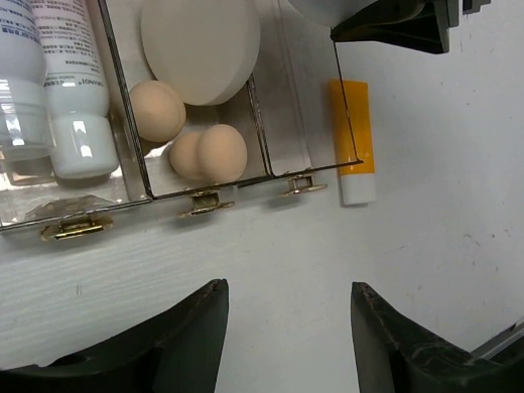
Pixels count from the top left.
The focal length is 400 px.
what length is the orange white-capped tube

approximately 11.6 centimeters

Which has the larger distance to the camera, the beige egg-shaped sponge located at <158, 106> or the orange white-capped tube?

the orange white-capped tube

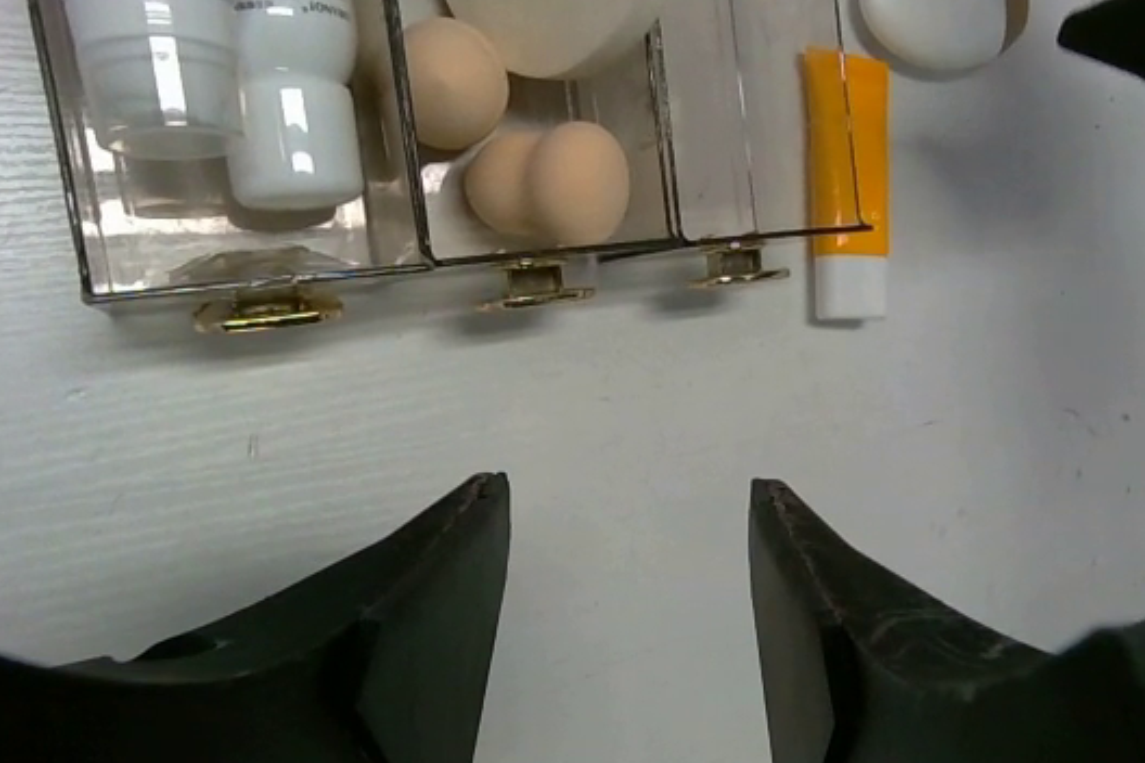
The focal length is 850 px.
Which has the larger distance to the camera, the orange white-capped tube or the beige egg-shaped sponge located at <458, 76>?

the orange white-capped tube

